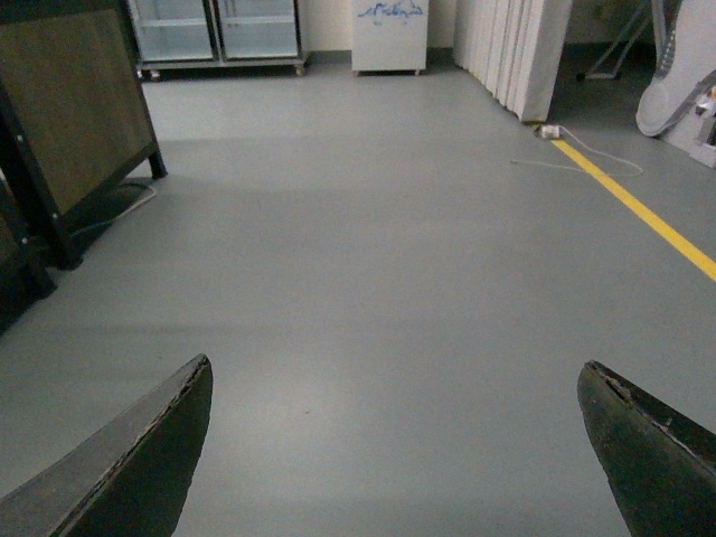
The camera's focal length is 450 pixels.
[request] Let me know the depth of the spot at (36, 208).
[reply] Maybe 1.074 m.
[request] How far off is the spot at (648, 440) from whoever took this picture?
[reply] The camera is 0.077 m from the spot at (648, 440).
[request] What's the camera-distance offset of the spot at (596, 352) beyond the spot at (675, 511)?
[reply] The spot at (596, 352) sits 0.799 m further back.
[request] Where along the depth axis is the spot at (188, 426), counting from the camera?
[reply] The camera is 0.085 m from the spot at (188, 426).
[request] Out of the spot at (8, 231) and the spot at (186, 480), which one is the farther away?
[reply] The spot at (8, 231) is further.
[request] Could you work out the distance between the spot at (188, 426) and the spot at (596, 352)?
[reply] 0.942 m
